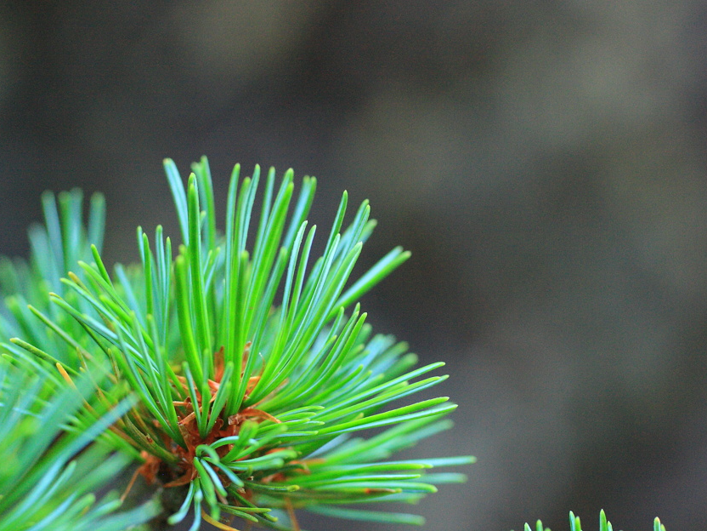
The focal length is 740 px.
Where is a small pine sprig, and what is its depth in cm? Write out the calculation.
Location: (251, 362)
Opposite edges: (49, 229), (432, 490)
Size in pixels = √((432 − 49)² + (490 − 229)²) = 463 px
Real size ≈ 6.5 cm
Depth = focal length × real size / size in pixels = 740 × 6.5 / 463 = 10.4 cm
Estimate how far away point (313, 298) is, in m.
0.103
